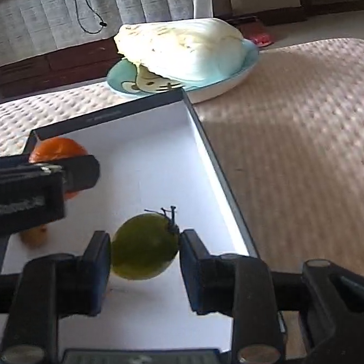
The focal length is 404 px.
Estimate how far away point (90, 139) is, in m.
0.43
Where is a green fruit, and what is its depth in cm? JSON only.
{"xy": [145, 246], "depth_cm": 14.3}
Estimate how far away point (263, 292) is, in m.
0.08
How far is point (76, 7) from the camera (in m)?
1.79
